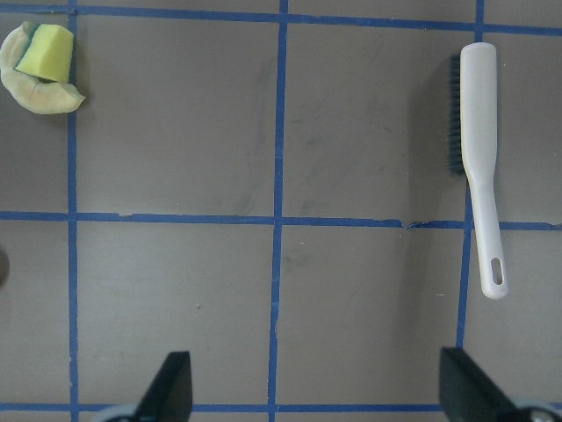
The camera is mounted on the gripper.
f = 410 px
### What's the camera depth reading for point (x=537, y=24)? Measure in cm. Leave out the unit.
48.6

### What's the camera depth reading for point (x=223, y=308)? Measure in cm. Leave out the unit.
50.2

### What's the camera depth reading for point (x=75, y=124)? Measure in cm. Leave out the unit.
47.6

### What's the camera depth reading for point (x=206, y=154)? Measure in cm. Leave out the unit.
48.4

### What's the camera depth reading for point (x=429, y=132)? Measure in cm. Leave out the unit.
49.3

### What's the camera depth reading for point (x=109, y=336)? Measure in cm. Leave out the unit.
49.8

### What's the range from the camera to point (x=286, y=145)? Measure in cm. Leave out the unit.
48.7

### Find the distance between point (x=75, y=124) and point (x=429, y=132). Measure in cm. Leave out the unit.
42.2

